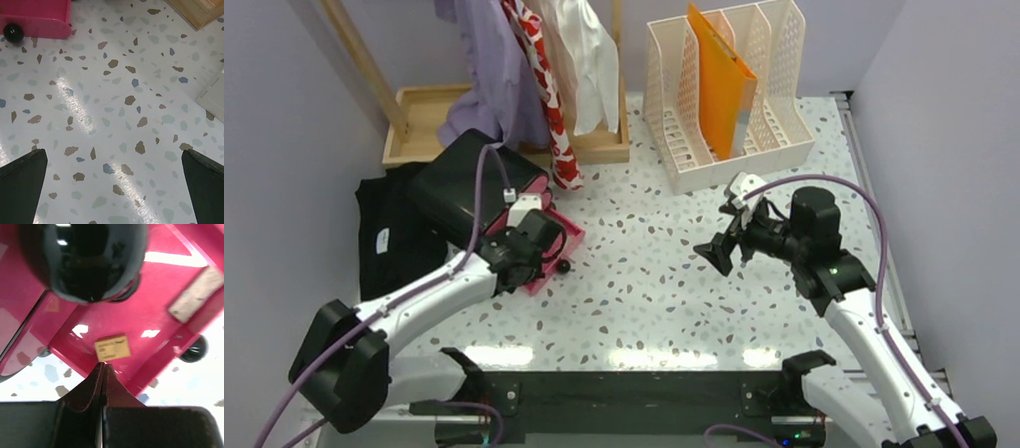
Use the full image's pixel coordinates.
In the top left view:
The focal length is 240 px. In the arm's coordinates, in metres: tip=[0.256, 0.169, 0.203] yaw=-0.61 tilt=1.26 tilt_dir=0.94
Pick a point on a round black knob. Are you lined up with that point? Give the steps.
Round black knob: at (13, 32)
Spot straight below the gripper: (105, 190)
Gap right in the picture ≈ -0.148 m
Gap up in the picture ≈ 0.229 m
Picture right, in the arm's axes = (cos(yaw), sin(yaw)) = (cos(-0.61), sin(-0.61)) = (0.820, -0.573)
Picture up, in the arm's axes = (-sin(yaw), cos(yaw)) = (0.573, 0.820)
Move = gap right × picture right + gap up × picture up = -0.148 × (0.820, -0.573) + 0.229 × (0.573, 0.820) = (0.010, 0.273) m
Goal = tip + move = (0.256, 0.169) + (0.010, 0.273) = (0.266, 0.442) m
Length of the move = √(0.010² + 0.273²) = 0.273 m
Lined up (within 0.02 m)? 0.273 ≥ 0.02, so no
